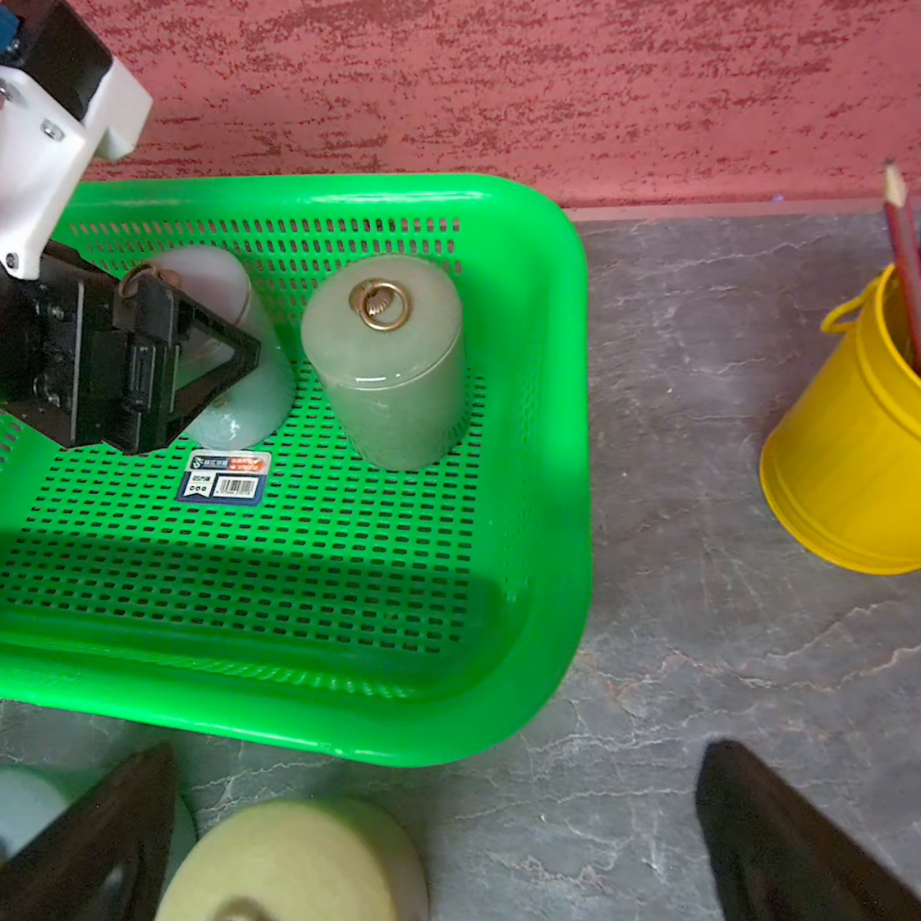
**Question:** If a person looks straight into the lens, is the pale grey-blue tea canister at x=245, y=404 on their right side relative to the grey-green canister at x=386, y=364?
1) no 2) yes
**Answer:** 2)

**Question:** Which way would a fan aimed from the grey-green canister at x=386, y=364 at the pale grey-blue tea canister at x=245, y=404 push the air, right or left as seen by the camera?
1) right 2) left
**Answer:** 2)

